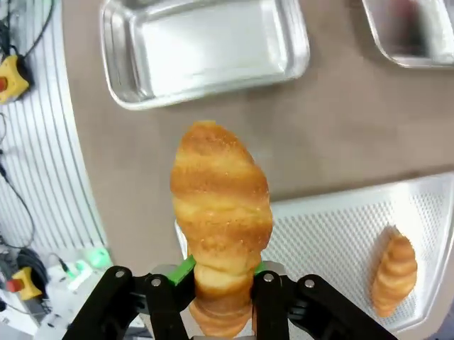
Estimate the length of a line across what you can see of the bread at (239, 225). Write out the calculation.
Physical size ≈ 4.0 cm
Edge pixels: (184, 234), (271, 220)
Size in the image = sqrt((271 - 184)^2 + (234 - 220)^2) = 88 px
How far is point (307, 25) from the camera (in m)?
0.238
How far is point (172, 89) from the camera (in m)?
0.265
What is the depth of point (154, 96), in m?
0.265
